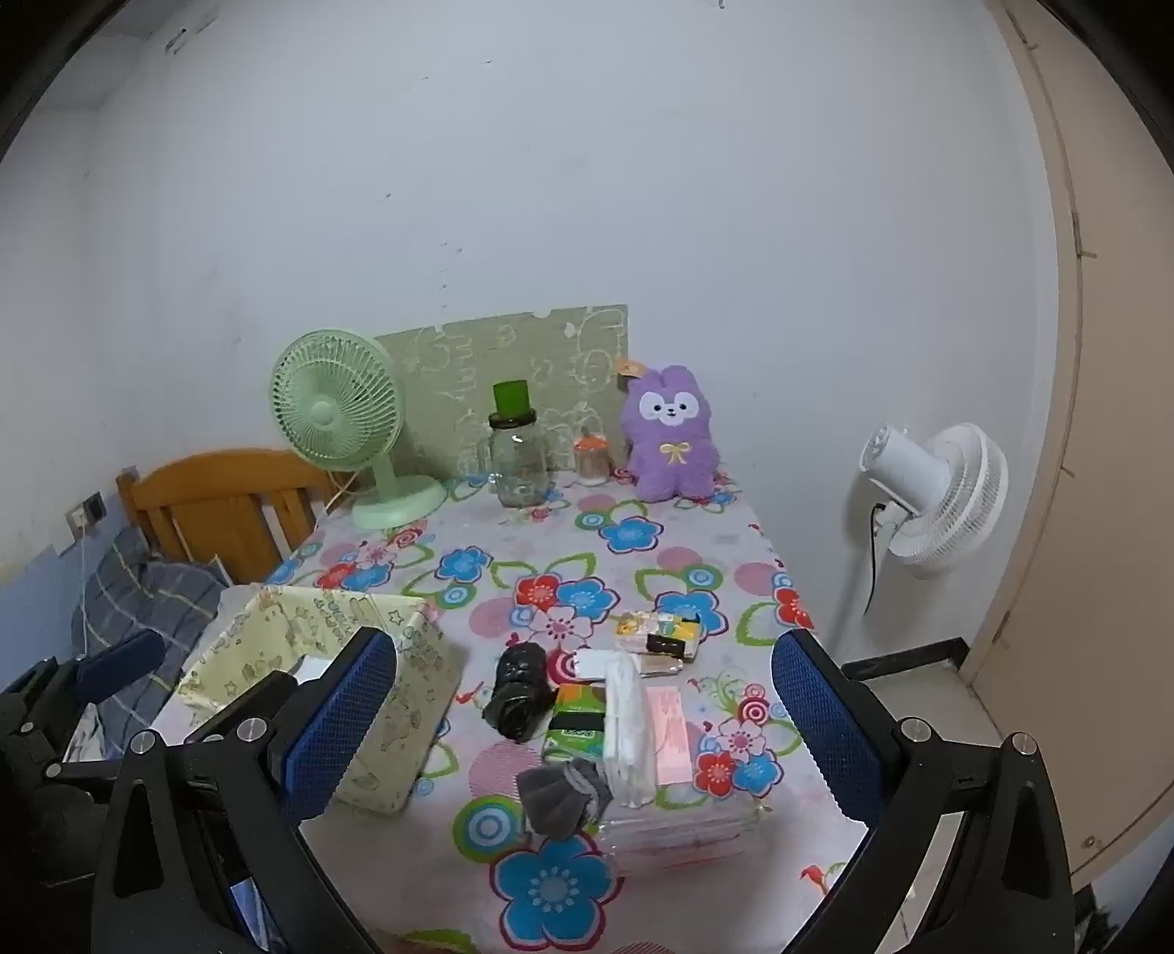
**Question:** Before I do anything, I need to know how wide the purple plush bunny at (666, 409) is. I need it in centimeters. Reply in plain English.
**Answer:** The purple plush bunny at (666, 409) measures 12.3 centimeters across.

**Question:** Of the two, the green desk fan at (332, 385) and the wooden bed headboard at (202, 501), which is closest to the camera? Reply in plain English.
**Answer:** Looking at the green desk fan at (332, 385) and the wooden bed headboard at (202, 501), the camera sits closer to the green desk fan.

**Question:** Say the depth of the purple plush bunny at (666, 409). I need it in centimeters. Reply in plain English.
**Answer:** Measured from the camera, the purple plush bunny at (666, 409) is 67.1 centimeters away.

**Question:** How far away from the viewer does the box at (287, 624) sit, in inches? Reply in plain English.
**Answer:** In this image, the depth of the box at (287, 624) is roughly 14.9 inches.

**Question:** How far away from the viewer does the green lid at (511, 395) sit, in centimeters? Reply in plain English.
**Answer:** In camera coordinates, the green lid at (511, 395) has a depth of 63.6 centimeters.

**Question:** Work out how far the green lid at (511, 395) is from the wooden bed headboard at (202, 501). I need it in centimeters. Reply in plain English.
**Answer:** Taking depth into account, the green lid at (511, 395) and the wooden bed headboard at (202, 501) are 91.2 centimeters apart.

